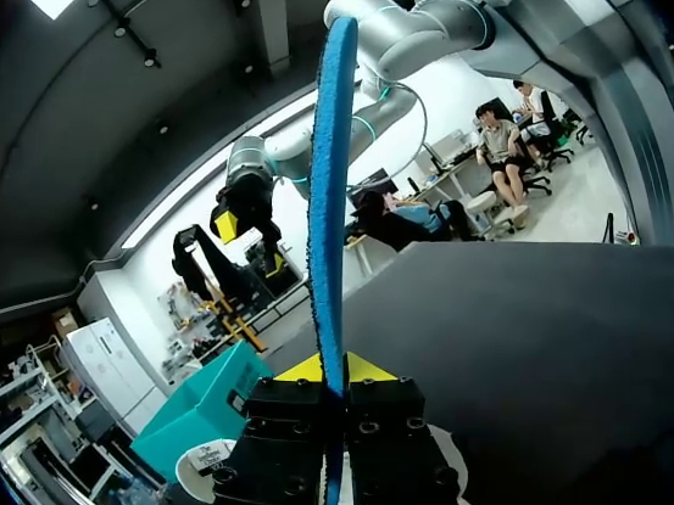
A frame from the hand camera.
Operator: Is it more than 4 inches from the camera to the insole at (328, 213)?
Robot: No.
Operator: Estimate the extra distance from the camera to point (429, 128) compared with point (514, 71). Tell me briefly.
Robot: Approximately 113.4 inches.
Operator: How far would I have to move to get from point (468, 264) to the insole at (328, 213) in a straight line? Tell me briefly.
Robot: Roughly 21.2 inches in a straight line.
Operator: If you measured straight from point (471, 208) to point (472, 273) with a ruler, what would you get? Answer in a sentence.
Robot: I'd say 78.2 inches.
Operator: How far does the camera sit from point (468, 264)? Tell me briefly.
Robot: 20.3 inches from the camera.
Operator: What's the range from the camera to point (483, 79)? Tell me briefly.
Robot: Depth: 129.0 inches.
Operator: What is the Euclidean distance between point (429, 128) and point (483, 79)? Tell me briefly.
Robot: Straight line: 72.7 inches.
